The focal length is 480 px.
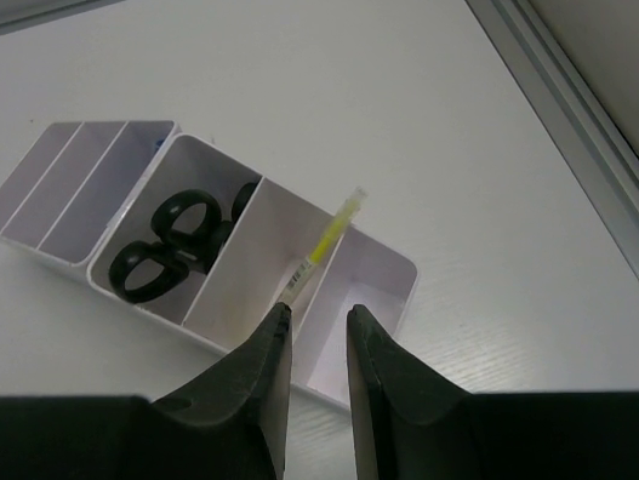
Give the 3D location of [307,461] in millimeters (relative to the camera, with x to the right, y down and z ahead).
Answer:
(-8, 143, 308)

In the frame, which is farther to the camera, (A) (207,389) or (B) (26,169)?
(B) (26,169)

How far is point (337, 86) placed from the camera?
0.43 meters

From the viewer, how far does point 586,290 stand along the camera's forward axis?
1.102ft

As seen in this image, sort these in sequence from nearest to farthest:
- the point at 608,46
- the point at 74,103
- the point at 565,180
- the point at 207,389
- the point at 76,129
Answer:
the point at 207,389
the point at 76,129
the point at 565,180
the point at 608,46
the point at 74,103

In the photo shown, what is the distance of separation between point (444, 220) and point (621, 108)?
0.21 meters

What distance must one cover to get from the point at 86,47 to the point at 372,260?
0.39 meters

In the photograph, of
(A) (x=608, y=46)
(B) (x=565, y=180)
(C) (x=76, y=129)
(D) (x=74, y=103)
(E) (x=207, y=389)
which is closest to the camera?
(E) (x=207, y=389)

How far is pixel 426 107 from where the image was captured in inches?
16.30

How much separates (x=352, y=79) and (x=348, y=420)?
0.955 feet

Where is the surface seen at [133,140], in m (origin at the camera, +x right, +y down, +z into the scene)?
(-0.114, -0.062, 0.294)

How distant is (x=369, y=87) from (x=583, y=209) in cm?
20.5

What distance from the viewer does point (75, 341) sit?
35.6 cm

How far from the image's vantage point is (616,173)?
380mm

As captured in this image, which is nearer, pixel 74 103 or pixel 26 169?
pixel 26 169

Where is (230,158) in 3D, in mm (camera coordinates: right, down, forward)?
(-49, -45, 262)

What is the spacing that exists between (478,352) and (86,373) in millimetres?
279

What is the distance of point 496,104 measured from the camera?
40.9cm

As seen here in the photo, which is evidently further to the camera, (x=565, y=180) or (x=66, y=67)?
(x=66, y=67)

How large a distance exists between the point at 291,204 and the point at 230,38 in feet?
0.89

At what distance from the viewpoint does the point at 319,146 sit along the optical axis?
1.334ft

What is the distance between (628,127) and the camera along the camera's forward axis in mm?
419

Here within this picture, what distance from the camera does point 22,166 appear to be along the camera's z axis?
343mm
